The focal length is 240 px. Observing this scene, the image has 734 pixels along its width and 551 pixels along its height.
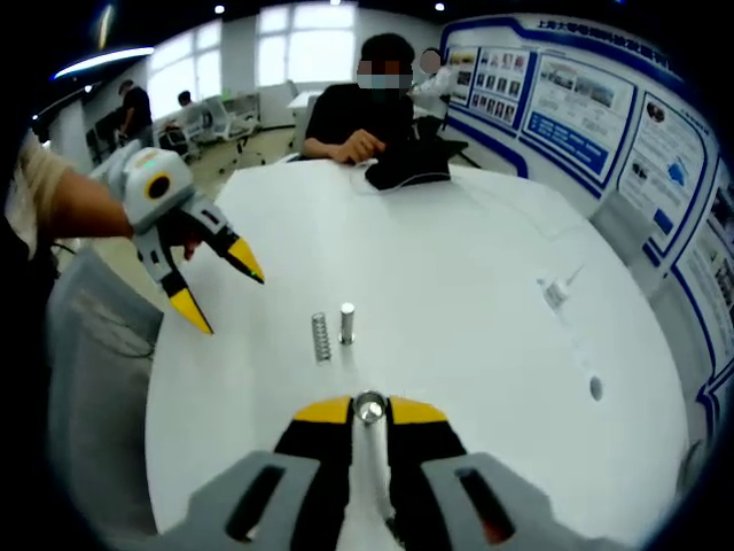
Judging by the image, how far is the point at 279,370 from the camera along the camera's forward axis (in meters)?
0.223

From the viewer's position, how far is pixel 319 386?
0.218 meters

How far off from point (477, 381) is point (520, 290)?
18.1 centimetres

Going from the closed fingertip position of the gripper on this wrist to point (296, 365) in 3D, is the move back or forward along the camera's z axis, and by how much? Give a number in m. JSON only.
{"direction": "forward", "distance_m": 0.104}

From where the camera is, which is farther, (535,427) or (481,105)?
(481,105)

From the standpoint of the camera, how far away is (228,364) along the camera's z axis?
0.713 feet

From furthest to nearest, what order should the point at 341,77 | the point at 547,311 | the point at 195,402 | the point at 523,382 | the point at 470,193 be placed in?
the point at 341,77 → the point at 470,193 → the point at 547,311 → the point at 523,382 → the point at 195,402

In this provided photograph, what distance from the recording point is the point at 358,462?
0.566ft

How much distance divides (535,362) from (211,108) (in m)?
3.085

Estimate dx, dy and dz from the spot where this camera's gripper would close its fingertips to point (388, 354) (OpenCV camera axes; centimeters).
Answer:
(1.4, 1.1, 12.3)

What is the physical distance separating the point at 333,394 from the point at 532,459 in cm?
23.4

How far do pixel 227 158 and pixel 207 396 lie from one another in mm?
3483

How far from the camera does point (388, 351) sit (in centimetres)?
25.0

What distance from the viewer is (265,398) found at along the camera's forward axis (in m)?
0.201

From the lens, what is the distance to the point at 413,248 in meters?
0.364

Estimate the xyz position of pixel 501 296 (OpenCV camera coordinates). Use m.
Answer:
(0.191, 0.017, 0.318)

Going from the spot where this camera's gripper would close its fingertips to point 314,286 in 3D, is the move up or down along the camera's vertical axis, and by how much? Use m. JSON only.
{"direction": "up", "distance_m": 0.060}

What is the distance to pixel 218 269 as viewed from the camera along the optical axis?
0.991ft

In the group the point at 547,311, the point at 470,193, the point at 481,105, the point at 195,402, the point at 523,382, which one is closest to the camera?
the point at 195,402

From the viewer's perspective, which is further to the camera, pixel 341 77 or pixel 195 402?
pixel 341 77

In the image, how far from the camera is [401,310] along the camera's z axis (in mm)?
287

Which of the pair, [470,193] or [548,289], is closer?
[548,289]

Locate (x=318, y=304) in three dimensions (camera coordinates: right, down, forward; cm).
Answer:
(-6.2, 2.4, 28.2)

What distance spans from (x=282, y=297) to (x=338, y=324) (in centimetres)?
7.9

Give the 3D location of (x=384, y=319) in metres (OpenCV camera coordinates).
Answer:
(0.016, 0.040, 0.276)

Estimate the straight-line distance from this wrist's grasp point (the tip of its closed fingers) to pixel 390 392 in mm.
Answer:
105

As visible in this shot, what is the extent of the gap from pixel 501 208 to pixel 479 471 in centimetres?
59.4
